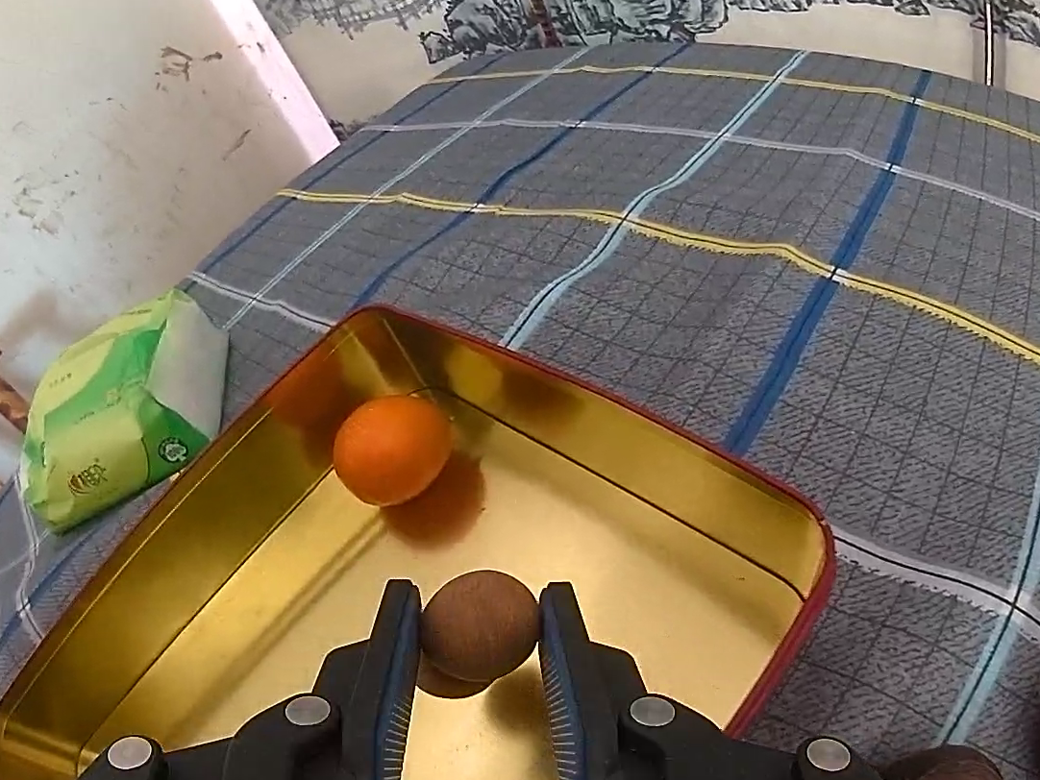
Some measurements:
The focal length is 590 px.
(1) Let's figure out how wide the brown round fruit seen at <481, 626> is. (in mm)
Solution: 24 mm.
(2) Which is further off, the plaid cloth seen at <951, 305> or the brown round fruit seen at <481, 626>?
Solution: The plaid cloth.
